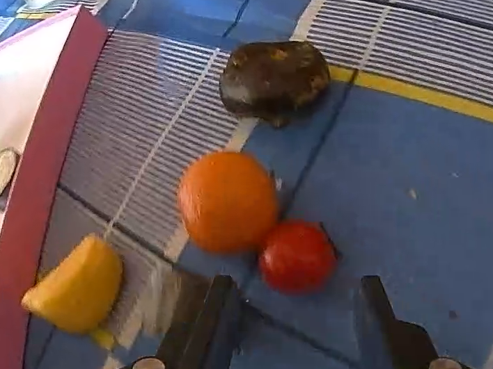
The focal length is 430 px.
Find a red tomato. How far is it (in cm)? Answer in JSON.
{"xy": [298, 255], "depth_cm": 14.4}
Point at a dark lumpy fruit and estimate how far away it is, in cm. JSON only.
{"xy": [275, 83], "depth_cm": 16.8}
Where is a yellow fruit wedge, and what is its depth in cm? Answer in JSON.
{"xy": [79, 286], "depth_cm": 16.1}
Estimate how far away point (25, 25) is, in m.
0.34
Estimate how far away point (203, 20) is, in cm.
23.8
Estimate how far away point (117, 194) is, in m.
0.20
